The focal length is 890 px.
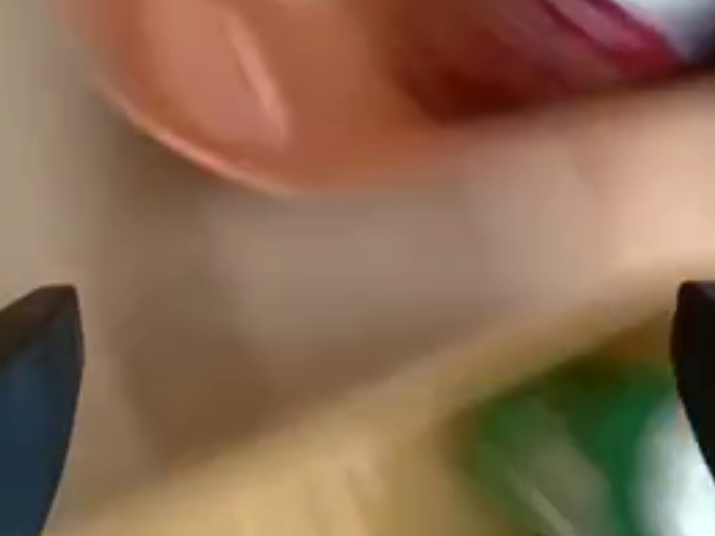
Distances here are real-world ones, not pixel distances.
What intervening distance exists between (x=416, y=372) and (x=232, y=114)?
117 mm

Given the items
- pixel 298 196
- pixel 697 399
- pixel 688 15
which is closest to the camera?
pixel 697 399

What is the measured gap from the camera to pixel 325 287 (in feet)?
1.074

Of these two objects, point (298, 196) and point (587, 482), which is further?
point (298, 196)

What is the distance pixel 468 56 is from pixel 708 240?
6.19 inches

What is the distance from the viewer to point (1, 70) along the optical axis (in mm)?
299

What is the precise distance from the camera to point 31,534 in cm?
9.3

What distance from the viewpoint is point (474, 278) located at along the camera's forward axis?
0.343 meters

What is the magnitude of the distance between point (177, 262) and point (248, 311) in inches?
1.22

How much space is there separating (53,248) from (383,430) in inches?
5.27

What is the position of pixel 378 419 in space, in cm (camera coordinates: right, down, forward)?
(0.7, 5.4, 32.9)

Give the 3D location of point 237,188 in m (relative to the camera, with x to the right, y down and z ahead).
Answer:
(-0.044, -0.029, 0.320)

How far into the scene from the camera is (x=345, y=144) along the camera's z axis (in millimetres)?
327

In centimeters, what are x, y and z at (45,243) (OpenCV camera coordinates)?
(-10.8, -0.9, 30.1)

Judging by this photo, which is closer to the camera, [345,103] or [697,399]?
[697,399]

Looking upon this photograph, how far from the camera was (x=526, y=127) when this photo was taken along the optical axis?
281 mm

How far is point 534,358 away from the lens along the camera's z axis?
1.137ft

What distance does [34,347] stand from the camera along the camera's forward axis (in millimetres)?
88

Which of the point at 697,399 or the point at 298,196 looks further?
the point at 298,196

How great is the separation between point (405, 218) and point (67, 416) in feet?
0.800

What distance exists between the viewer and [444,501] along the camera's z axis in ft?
1.092

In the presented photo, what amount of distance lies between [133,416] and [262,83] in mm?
127

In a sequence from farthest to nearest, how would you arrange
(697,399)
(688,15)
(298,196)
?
(298,196), (688,15), (697,399)
